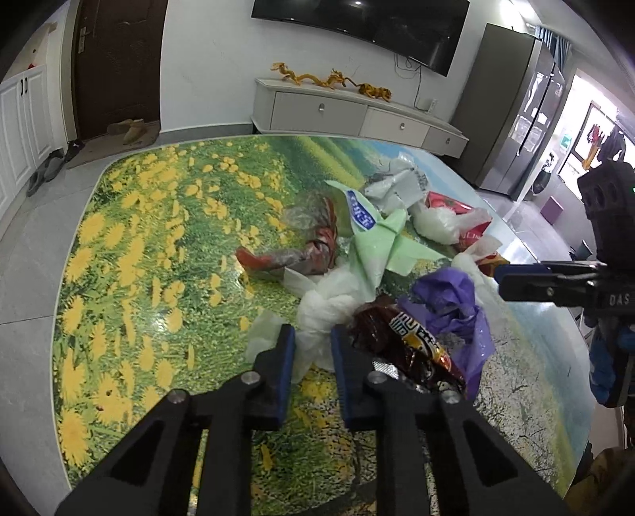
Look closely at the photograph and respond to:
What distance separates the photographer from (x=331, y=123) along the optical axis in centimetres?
126.6

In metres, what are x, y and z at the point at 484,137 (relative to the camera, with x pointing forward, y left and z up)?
(1.545, -1.523, 1.157)

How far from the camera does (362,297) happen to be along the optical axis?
13.2 cm

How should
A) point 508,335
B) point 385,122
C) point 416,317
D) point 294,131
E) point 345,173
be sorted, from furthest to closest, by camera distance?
point 385,122, point 294,131, point 345,173, point 508,335, point 416,317

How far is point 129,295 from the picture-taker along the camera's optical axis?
4.95 inches

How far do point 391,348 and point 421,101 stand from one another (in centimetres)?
223.7

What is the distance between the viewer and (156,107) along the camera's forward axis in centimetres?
132.1

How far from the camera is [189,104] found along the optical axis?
1093 mm

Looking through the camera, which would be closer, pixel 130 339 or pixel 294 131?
pixel 130 339

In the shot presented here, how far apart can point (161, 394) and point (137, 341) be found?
36 mm

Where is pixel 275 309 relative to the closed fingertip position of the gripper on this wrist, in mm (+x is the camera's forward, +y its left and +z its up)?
(14, 23, 9)

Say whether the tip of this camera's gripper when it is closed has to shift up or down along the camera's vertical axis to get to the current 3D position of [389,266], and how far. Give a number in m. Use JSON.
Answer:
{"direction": "up", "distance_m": 0.035}

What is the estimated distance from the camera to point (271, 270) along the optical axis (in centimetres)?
14.5

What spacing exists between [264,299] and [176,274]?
0.207ft

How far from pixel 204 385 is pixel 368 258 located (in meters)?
0.117

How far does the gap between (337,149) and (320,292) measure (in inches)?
10.57

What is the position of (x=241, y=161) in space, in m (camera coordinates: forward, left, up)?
(0.252, 0.083, 0.122)

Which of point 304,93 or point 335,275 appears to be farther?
point 304,93

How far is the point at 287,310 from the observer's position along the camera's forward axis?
146mm

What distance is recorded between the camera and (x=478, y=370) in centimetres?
10.5

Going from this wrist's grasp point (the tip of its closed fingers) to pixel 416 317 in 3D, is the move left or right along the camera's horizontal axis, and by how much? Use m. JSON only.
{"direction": "right", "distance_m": 0.062}

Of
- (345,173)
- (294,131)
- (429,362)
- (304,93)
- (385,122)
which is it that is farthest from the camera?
(385,122)

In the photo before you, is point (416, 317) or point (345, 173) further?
point (345, 173)

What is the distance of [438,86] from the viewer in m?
1.468

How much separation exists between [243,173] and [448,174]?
0.367 m

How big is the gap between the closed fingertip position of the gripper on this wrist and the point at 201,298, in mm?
72

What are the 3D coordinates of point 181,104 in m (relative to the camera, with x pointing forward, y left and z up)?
(1.071, 0.807, 0.988)
